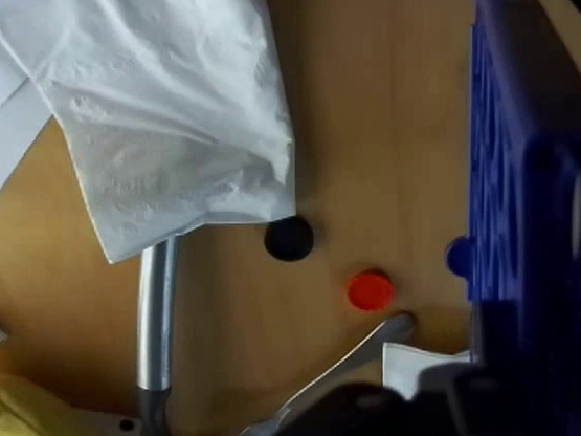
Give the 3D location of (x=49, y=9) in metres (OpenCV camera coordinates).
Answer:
(-0.119, -0.104, 0.416)

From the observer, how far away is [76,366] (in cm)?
56.9

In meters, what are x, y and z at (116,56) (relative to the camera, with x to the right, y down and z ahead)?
(-0.089, -0.084, 0.425)

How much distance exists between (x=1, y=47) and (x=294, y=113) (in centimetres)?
15.5

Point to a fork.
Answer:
[344, 368]

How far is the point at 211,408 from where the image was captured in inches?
23.07

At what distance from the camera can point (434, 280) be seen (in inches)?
19.91

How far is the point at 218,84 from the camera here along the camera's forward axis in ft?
1.400

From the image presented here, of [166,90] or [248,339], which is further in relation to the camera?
[248,339]

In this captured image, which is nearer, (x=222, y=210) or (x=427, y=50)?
(x=427, y=50)

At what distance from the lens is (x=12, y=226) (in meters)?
0.503

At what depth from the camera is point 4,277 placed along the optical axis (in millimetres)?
526

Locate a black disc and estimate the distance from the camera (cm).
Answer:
(290,240), 48.9 cm

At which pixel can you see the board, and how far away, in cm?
(563, 112), 13.1 cm

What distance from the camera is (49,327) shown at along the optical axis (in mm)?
550

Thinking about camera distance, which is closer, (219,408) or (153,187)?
(153,187)

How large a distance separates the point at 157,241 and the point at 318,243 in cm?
10.0

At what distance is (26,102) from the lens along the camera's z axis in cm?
45.3

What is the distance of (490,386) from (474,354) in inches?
0.77

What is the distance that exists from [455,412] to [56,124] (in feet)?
1.264
